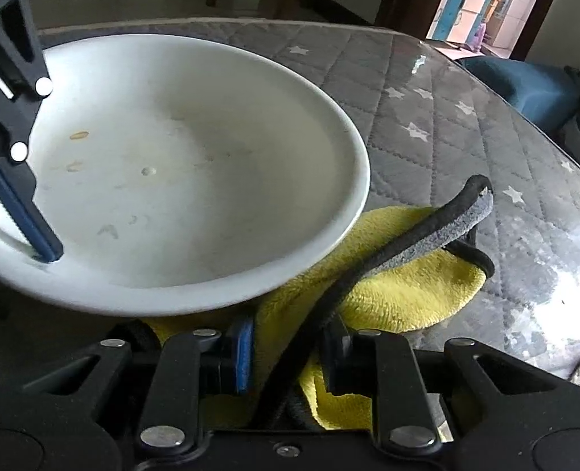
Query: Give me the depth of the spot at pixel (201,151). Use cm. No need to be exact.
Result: It's 25 cm away.
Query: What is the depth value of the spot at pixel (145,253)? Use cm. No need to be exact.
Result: 19 cm from the camera.
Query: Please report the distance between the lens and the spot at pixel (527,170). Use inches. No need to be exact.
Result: Estimated at 14 in.
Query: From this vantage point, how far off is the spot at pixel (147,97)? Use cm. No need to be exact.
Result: It's 26 cm away.
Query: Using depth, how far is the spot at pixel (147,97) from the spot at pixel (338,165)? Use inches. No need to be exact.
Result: ~5 in
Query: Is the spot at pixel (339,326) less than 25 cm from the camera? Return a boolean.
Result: True
